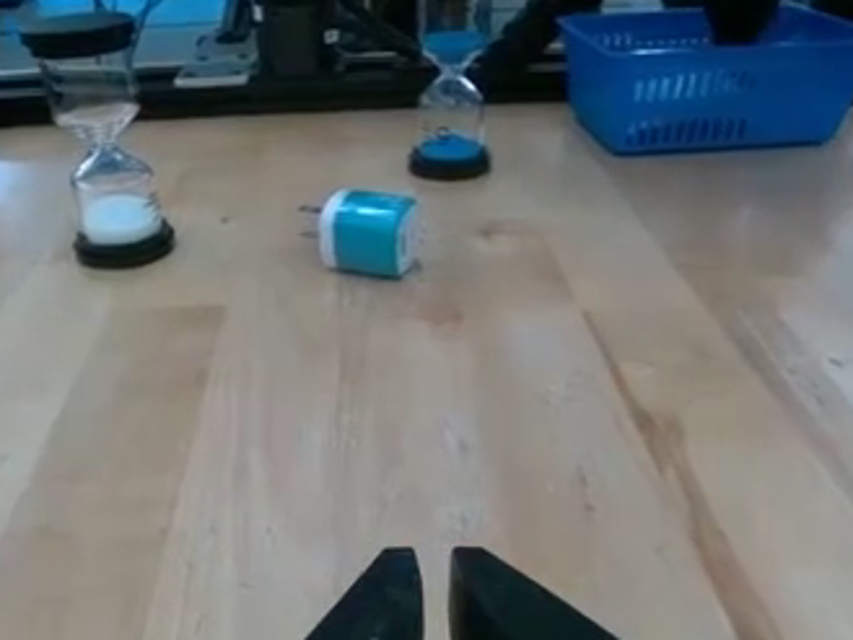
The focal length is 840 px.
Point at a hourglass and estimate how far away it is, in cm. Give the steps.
Position in the image: (79, 45)
Endpoints: (76, 16), (121, 269)
Span in the image = sqrt((121 - 76)^2 + (269 - 16)^2) = 257 px
Real span ≈ 10.3 cm
Depth = focal length * real span / span in the image = 840 * 10.3 / 257 = 33.7 cm
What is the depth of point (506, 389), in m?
0.280
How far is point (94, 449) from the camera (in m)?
0.265
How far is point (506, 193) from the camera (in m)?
0.429
